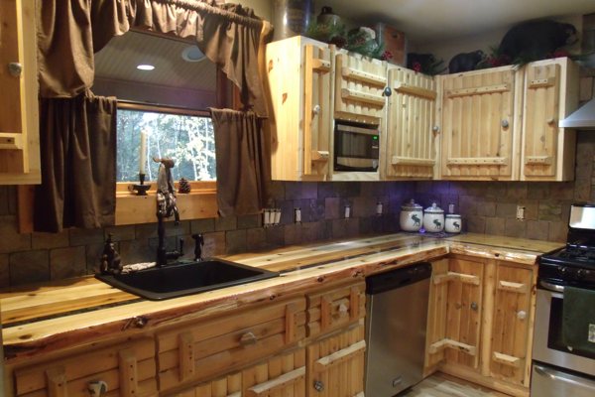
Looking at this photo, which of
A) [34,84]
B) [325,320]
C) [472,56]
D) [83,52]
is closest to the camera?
[34,84]

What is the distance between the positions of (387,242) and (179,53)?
6.04 ft

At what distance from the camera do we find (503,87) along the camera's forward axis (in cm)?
318

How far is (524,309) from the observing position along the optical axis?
279 cm

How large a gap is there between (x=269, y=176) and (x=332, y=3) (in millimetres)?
1314

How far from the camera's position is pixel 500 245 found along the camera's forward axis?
3.06 m

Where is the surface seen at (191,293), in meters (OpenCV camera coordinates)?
(-0.42, 0.38, 1.76)

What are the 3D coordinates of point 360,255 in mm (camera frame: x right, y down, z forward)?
(380, 344, 2641)

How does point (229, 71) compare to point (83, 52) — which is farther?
point (229, 71)

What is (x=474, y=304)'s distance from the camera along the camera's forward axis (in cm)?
302

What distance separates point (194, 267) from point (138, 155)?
656mm

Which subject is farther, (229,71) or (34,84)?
(229,71)

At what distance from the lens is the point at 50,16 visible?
1.81m

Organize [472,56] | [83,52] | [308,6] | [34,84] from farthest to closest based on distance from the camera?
[472,56]
[308,6]
[83,52]
[34,84]

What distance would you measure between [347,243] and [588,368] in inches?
62.1

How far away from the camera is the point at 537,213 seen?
3.37 meters

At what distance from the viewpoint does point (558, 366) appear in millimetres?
2664

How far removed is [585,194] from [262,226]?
7.66ft

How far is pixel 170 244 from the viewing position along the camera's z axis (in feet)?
7.74

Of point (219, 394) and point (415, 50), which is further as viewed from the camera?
point (415, 50)

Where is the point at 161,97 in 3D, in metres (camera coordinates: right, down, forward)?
(-0.73, -0.54, 2.35)

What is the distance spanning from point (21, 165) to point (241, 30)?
1.46 meters

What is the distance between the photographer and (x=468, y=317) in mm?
3049
